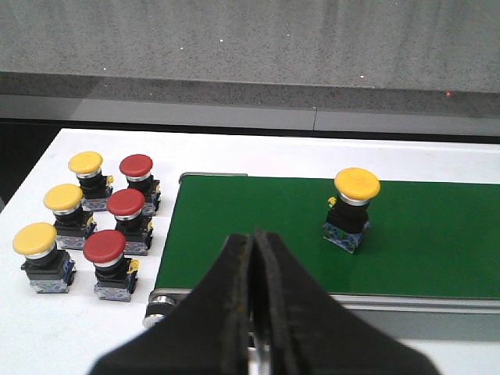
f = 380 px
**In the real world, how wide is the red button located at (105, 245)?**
4 centimeters

